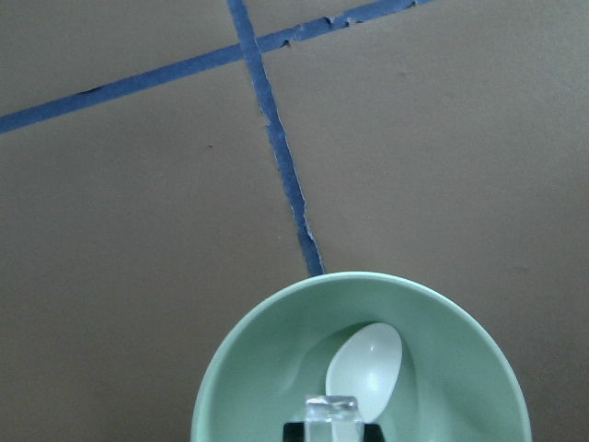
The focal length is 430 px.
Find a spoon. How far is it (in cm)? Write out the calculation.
Pixel: (363, 372)
Opposite edges: (339, 348), (394, 385)
Apparent span = √((394 − 339)² + (385 − 348)²) = 66 px
Real span ≈ 3.3 cm
Depth = focal length × real span / apparent span = 430 × 3.3 / 66 = 21.5 cm
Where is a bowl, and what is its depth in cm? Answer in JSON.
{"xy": [456, 393], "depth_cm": 19.9}
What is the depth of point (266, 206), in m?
0.238
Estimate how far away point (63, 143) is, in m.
0.245
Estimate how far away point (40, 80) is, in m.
0.249
